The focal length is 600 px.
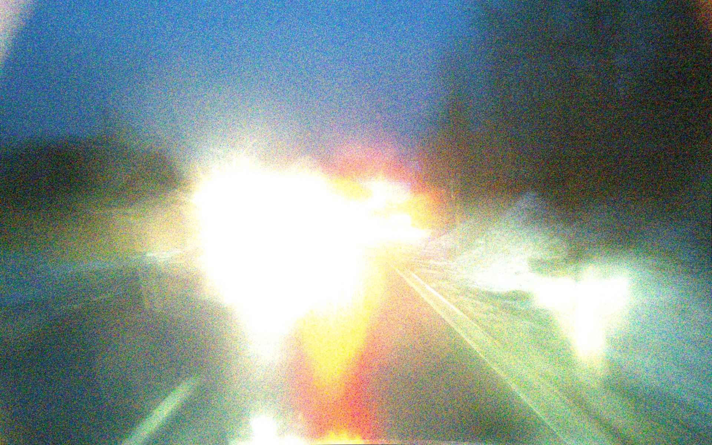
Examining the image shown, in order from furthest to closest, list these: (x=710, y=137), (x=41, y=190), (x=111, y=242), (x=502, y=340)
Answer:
(x=41, y=190)
(x=111, y=242)
(x=710, y=137)
(x=502, y=340)

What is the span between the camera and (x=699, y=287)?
8544 mm

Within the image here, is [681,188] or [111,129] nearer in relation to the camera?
[681,188]

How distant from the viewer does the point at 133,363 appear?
6237 millimetres

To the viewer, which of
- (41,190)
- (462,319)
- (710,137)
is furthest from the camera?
(41,190)

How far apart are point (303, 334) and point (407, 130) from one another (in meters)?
24.5

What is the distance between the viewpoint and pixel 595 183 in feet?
54.2

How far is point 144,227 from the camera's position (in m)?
22.3

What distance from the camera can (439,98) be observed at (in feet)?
192

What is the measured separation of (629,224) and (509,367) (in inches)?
314

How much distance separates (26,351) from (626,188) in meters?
13.3

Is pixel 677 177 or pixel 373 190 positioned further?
pixel 373 190

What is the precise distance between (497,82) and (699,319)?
16.6 meters

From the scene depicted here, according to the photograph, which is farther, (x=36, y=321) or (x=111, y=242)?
(x=111, y=242)

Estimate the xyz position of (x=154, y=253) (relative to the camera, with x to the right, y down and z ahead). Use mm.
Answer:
(-7942, 1274, 22965)

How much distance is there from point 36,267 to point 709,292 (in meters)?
17.8

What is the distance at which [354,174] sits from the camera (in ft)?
131

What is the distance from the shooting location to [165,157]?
4466 cm

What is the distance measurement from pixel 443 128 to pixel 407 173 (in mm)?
27386

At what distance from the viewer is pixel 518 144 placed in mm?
22942

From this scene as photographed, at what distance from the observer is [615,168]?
1545 centimetres

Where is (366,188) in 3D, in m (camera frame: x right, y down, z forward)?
(0.33, -1.96, 40.01)

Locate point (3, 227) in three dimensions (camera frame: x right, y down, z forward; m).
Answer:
(-10.42, 0.24, 17.43)
